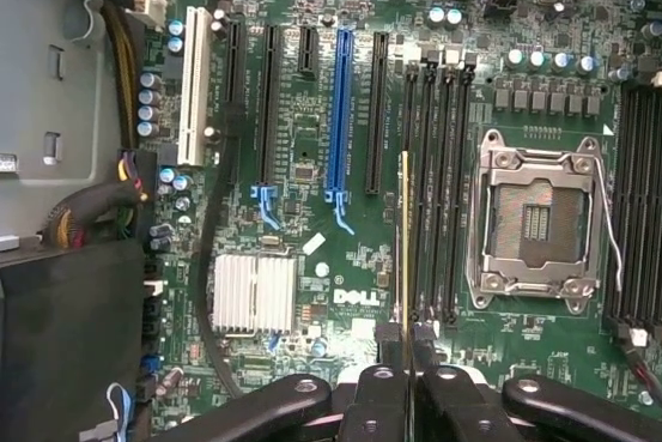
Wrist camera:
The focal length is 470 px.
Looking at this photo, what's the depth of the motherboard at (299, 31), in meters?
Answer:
0.270 m.
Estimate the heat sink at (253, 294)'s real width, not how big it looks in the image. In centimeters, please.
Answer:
4.5 cm.
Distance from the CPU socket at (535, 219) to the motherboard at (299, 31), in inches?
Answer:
6.8 in.
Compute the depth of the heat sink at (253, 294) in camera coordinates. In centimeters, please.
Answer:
26.8 cm.
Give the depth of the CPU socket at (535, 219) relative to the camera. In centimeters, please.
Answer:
27.3 cm.
